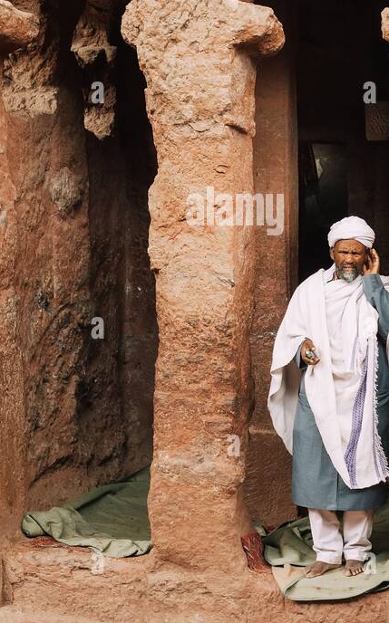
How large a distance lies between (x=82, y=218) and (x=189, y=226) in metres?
1.57

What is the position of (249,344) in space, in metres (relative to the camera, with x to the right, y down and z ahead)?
(0.31, 0.18, 6.13)

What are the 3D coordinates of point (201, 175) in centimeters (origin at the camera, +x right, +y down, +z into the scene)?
(4, -68, 546)

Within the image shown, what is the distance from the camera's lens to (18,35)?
5712 mm

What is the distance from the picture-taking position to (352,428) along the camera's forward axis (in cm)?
562

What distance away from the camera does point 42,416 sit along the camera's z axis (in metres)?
6.57

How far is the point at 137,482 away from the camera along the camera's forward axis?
733 centimetres

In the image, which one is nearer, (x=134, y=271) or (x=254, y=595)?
(x=254, y=595)

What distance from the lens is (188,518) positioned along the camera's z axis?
5.65 metres

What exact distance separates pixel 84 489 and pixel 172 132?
104 inches

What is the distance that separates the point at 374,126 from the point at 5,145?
2.53m

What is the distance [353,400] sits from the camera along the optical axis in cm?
564

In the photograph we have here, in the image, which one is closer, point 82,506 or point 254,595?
point 254,595

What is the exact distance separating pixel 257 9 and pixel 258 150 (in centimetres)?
129

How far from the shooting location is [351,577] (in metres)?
5.63

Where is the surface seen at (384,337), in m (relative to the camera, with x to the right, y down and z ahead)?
(0.99, 0.13, 5.71)

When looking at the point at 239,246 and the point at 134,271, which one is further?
the point at 134,271

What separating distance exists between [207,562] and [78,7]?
3.46 metres

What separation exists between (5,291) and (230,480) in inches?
61.8

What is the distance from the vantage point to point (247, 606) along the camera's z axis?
5.62 m

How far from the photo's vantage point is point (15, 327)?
610 cm
